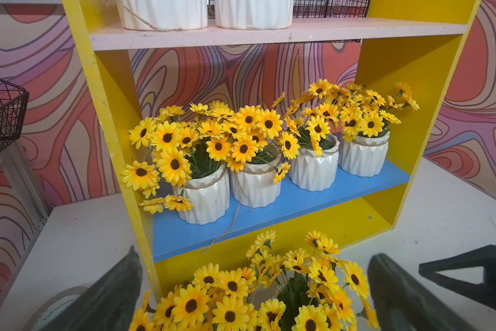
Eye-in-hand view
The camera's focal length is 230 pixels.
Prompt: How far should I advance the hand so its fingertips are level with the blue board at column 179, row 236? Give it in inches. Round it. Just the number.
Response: 7

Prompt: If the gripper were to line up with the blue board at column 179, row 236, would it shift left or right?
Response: left

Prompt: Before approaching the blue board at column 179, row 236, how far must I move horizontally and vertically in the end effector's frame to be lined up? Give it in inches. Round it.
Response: left: 4, then down: 8

